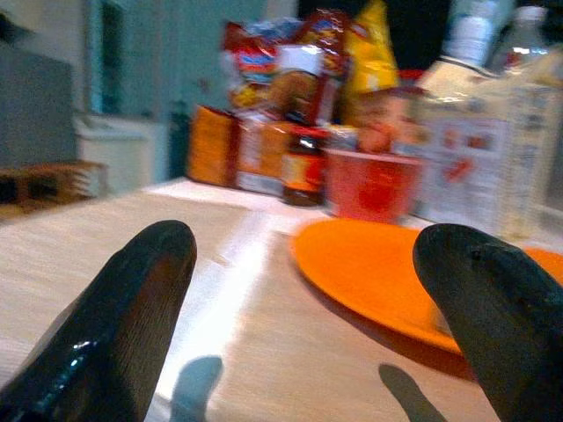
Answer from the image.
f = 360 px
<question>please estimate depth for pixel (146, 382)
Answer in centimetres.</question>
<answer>7.1 cm.</answer>
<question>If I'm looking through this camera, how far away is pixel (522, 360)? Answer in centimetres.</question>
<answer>6.5 cm.</answer>
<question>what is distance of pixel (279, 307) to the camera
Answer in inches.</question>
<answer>7.4 in.</answer>
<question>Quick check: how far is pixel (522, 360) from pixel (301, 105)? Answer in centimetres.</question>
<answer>47.6 cm.</answer>
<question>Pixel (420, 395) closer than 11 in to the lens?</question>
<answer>Yep.</answer>
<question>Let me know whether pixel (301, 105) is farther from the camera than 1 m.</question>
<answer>Nope.</answer>
